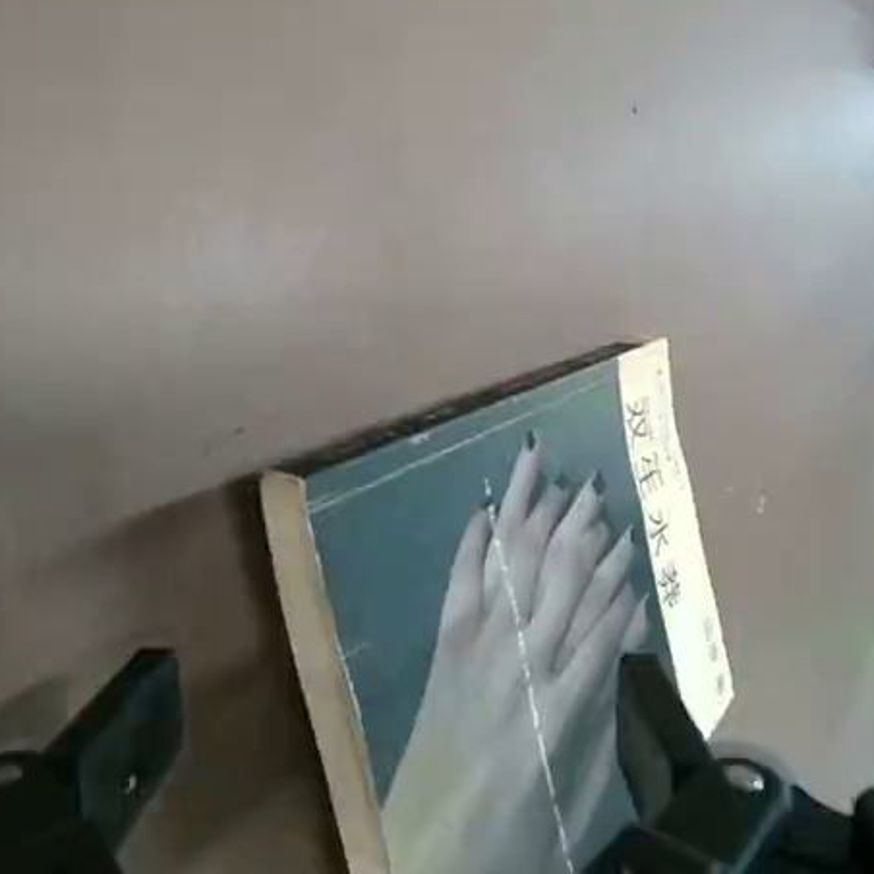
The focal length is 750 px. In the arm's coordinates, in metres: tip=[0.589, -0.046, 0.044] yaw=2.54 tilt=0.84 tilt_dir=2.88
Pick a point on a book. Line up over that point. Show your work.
Book: at (474, 553)
Where the gripper would land: (367, 656)
Gap right in the picture ≈ 0.042 m
Gap up in the picture ≈ 0.020 m
Picture right, in the arm's axes = (cos(yaw), sin(yaw)) = (cos(2.54), sin(2.54)) = (-0.824, 0.566)
Picture up, in the arm's axes = (-sin(yaw), cos(yaw)) = (-0.566, -0.824)
Move = gap right × picture right + gap up × picture up = 0.042 × (-0.824, 0.566) + 0.020 × (-0.566, -0.824) = (-0.046, 0.007) m
New position = tip + move = (0.589, -0.046) + (-0.046, 0.007) = (0.543, -0.039) m
Distance to move = √((-0.046)² + 0.007²) = 0.047 m
Lined up before moving (within 0.02 m)? 0.047 ≥ 0.02, so no
